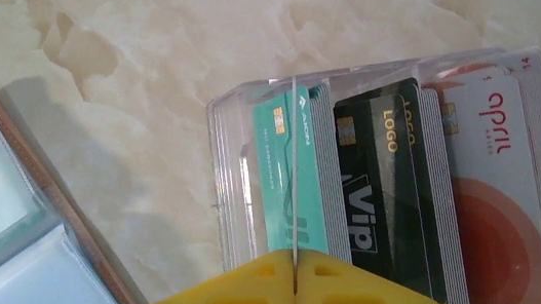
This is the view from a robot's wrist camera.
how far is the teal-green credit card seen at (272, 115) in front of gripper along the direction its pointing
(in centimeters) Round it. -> 9 centimeters.
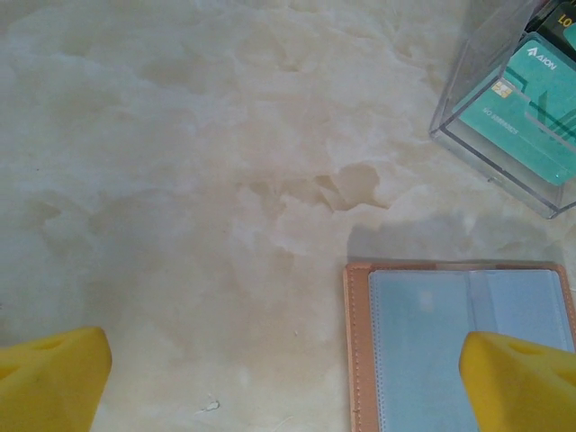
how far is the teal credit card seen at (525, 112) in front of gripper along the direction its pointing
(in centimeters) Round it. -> 15 centimeters.
